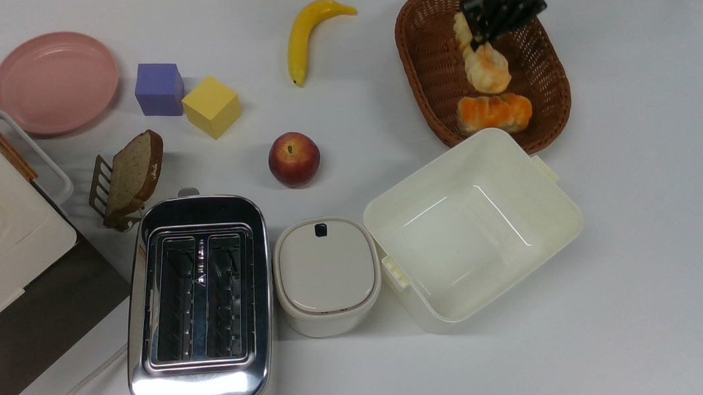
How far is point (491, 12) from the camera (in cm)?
81.2
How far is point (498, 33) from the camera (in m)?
0.858
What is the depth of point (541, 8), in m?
0.831
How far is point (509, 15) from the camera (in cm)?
82.4
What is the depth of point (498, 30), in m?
0.852
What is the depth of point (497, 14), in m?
0.809
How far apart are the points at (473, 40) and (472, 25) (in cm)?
5.9
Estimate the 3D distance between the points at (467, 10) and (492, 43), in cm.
9.6
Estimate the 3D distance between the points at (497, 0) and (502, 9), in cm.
1.4
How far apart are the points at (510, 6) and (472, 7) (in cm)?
5.6
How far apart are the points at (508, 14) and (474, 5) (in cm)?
6.1
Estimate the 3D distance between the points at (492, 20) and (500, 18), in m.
0.012
